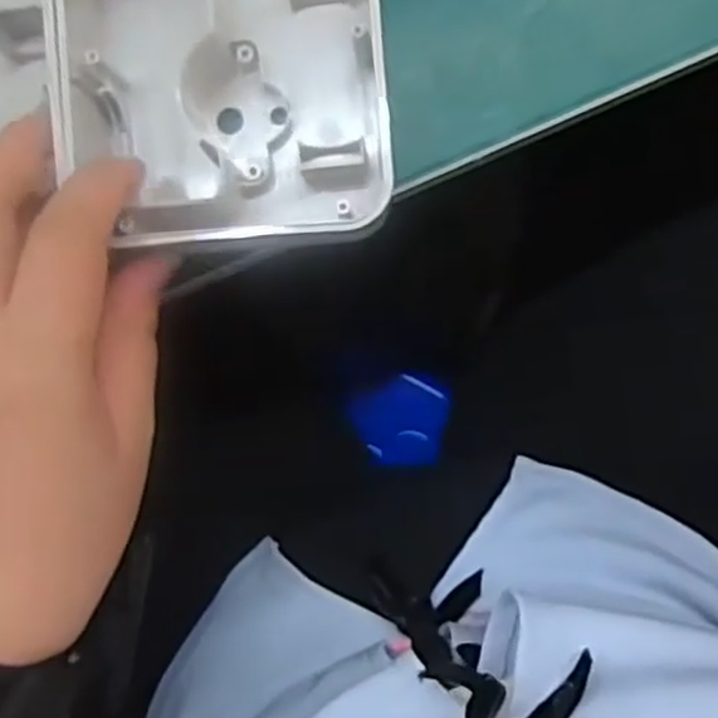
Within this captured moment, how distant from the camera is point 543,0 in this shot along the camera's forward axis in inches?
11.11

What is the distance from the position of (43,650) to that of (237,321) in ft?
0.868

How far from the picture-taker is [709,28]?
280 millimetres

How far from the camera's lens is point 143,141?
0.292 m

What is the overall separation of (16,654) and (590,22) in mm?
262

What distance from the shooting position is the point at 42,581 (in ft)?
0.787

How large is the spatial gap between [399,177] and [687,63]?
99 millimetres

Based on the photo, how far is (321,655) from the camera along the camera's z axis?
34.7cm

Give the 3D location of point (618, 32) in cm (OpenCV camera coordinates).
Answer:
(8.4, -10.7, 28.0)

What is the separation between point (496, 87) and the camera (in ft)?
0.933

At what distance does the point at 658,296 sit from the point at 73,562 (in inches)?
15.13

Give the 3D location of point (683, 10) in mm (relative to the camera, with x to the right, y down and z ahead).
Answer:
(105, -114, 281)

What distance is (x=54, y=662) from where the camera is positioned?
24.6 cm

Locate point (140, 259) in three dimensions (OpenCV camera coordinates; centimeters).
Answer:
(-6.9, -3.1, 26.1)

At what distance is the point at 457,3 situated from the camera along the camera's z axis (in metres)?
0.283

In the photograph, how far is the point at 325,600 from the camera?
366 mm

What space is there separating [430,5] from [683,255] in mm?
281

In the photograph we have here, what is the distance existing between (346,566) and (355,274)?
248 mm
